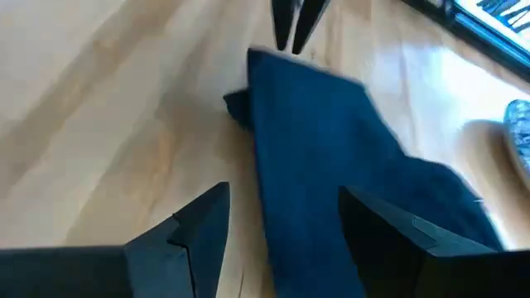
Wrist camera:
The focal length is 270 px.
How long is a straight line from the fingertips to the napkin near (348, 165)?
89 mm

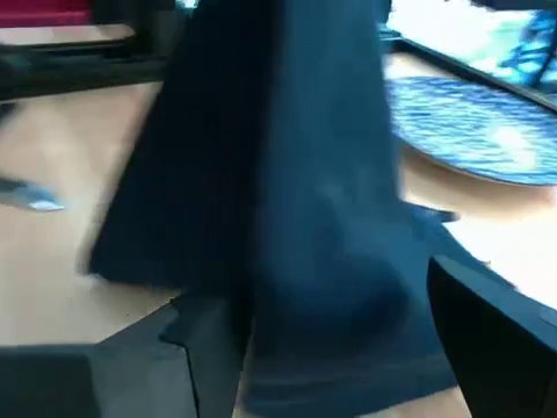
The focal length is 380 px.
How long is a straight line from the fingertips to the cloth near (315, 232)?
22 mm

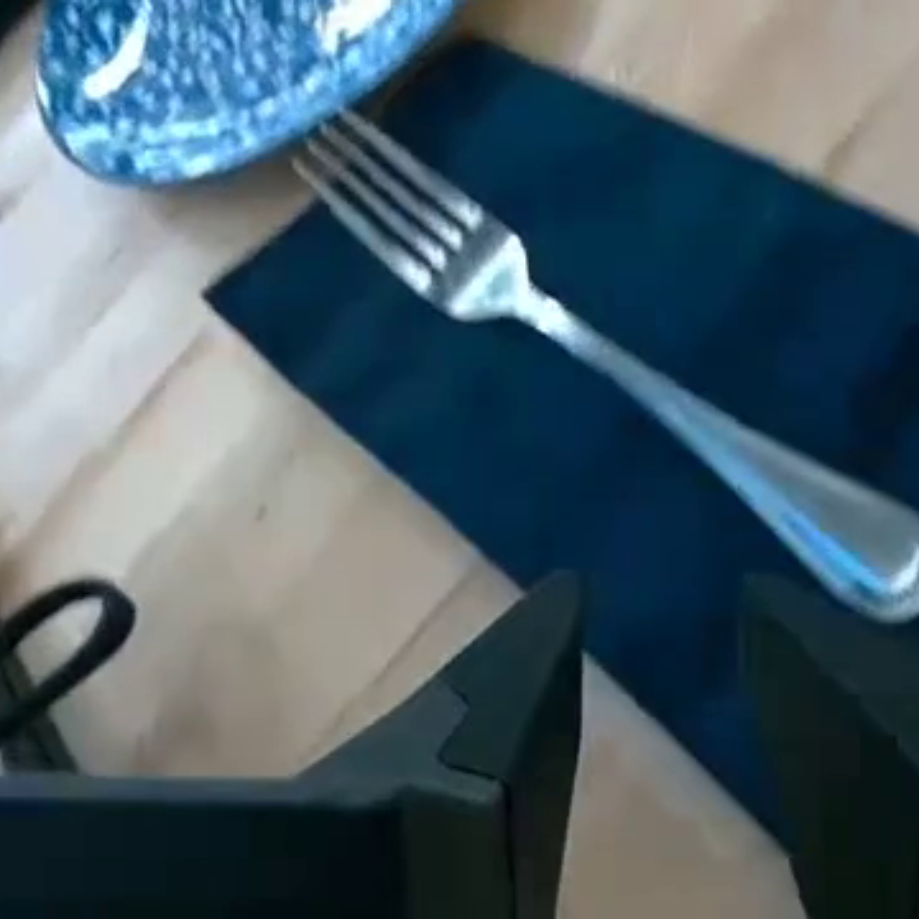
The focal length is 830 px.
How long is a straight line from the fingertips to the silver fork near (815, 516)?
73 mm

